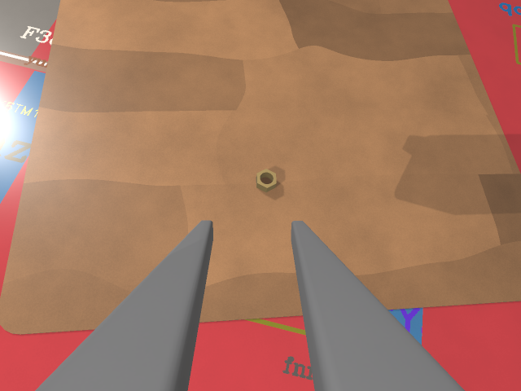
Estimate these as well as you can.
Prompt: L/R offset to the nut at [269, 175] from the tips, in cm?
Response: right: 1.1cm

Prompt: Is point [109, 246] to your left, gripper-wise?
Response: yes

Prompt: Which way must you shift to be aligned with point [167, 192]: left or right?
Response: left

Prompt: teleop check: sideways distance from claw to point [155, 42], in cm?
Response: left: 7.7cm

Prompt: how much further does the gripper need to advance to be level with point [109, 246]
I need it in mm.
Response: 97mm

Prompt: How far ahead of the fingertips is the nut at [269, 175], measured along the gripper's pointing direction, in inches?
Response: 5.5in

